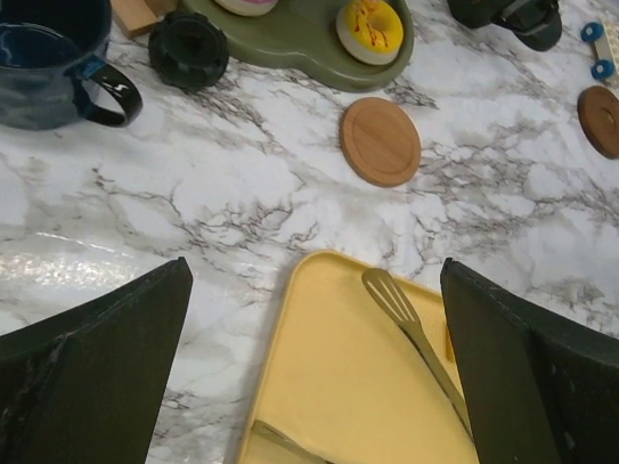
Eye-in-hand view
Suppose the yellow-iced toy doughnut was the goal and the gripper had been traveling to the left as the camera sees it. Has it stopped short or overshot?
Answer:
overshot
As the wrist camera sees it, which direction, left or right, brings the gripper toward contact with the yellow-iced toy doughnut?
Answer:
right
